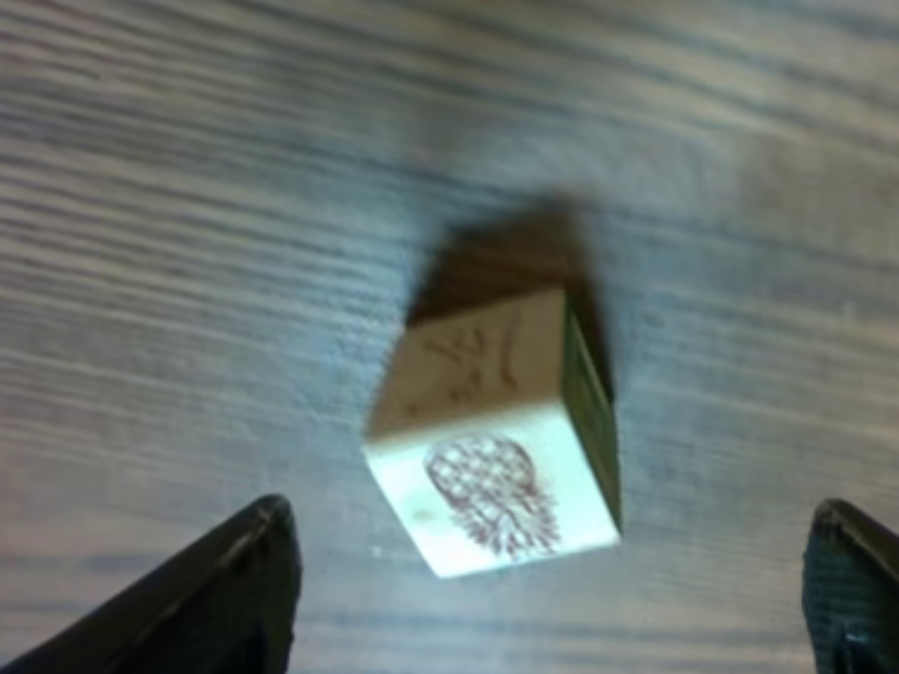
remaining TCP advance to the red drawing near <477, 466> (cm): 1.4
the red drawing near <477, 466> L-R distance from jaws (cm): left by 1.0
